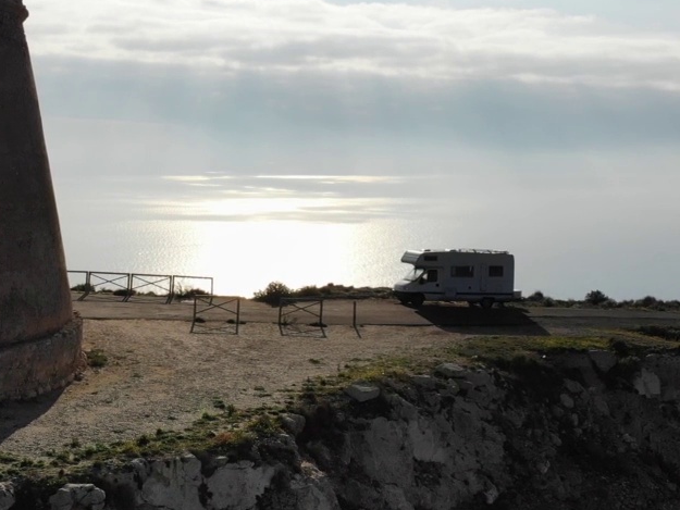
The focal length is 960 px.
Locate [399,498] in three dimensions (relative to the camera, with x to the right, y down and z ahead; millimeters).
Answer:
(1080, 4540, 18251)

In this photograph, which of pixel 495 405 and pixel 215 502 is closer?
pixel 215 502

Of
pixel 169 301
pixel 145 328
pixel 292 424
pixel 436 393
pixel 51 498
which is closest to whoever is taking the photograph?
pixel 51 498

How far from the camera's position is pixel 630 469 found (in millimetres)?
22665

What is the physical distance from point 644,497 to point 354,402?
284 inches

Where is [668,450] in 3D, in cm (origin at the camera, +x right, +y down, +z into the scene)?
(767, 461, 2390)

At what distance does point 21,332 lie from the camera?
1898 centimetres

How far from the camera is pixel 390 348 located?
25273mm

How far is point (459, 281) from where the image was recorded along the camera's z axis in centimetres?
3235

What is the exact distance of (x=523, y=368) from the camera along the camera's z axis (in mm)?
23720

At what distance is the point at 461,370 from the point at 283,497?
7.21 meters

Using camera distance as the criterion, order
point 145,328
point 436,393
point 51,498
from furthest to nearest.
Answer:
point 145,328, point 436,393, point 51,498

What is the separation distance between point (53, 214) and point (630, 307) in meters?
23.7

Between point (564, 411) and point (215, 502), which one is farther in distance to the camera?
point (564, 411)

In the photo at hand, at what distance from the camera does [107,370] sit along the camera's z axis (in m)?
21.5

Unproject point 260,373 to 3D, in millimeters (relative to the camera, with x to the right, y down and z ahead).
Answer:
(-1818, 2697, 21766)

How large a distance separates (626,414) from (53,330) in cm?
1367

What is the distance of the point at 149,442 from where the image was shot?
1621 cm

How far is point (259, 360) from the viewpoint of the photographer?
23.2 meters

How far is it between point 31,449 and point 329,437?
5.74 m

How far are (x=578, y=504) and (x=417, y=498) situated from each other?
14.0 feet

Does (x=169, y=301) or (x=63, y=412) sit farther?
(x=169, y=301)

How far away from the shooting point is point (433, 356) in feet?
77.5
